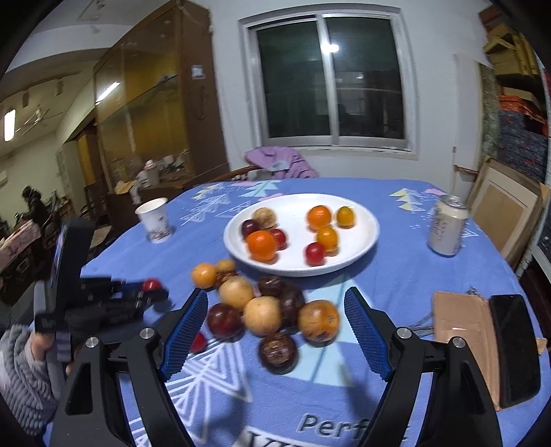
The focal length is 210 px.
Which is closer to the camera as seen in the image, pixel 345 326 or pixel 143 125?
pixel 345 326

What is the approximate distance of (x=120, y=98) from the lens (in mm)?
1093

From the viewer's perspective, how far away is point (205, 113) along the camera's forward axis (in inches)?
47.24

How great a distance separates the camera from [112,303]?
0.499ft

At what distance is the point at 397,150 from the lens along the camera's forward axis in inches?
47.58

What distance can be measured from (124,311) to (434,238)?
1.403 feet

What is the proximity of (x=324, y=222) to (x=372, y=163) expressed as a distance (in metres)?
1.151

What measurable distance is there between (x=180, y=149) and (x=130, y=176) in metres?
0.794

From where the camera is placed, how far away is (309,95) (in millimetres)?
1264

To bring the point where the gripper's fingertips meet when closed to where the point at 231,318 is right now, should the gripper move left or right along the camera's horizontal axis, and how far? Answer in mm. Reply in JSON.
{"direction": "left", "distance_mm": 47}

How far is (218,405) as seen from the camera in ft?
0.466

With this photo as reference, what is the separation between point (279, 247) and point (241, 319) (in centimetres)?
14.4

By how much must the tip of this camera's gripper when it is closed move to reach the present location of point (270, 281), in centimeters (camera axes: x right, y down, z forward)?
(-0.8, 1.7, 10.7)

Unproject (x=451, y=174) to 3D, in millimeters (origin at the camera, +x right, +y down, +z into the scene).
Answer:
(1213, -415, 1051)

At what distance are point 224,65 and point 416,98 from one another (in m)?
1.354

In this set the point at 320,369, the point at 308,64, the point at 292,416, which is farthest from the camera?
the point at 308,64

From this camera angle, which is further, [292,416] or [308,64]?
[308,64]

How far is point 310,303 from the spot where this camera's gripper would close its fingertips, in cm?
8.6

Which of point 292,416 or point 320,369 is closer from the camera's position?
point 292,416

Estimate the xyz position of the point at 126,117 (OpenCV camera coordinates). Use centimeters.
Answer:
(-121.4, -95.5, 120.0)

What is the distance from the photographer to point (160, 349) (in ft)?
0.212

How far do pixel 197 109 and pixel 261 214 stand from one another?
3.829ft

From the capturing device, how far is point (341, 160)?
132.3cm

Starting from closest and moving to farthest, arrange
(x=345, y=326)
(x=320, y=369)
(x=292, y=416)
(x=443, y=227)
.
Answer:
1. (x=292, y=416)
2. (x=320, y=369)
3. (x=345, y=326)
4. (x=443, y=227)

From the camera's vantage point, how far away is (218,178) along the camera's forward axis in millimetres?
1195

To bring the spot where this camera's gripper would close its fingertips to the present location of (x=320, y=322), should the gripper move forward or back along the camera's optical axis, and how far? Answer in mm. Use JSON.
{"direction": "forward", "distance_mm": 54}

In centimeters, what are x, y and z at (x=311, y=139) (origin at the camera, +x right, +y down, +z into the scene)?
(25.4, -69.7, 142.8)
